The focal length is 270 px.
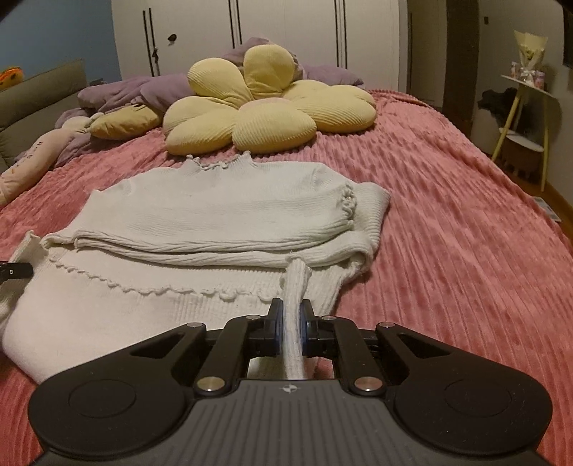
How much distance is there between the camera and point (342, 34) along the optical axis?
5.009ft

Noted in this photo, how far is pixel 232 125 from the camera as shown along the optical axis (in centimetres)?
49.4

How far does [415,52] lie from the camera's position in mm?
2631

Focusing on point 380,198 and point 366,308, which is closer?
point 366,308

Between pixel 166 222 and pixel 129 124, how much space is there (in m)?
0.65

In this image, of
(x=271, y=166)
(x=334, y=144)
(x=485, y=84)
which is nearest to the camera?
(x=271, y=166)

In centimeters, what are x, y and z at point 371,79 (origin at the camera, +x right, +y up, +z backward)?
(64.0, 127.0, -173.0)

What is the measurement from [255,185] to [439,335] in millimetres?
282

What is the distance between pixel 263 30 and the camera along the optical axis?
1.58 m

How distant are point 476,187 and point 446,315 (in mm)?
240

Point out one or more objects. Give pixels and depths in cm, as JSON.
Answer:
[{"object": "white sweater", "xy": [222, 212], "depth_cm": 30.0}]

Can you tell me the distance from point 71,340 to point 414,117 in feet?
2.52

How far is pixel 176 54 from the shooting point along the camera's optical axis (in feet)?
5.66

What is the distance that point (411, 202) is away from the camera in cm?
29.6

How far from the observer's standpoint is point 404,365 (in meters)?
0.06

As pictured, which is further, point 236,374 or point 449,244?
point 449,244

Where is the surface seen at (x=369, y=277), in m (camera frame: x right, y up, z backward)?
(0.066, -0.029, -0.215)

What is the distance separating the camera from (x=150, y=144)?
62.4 centimetres
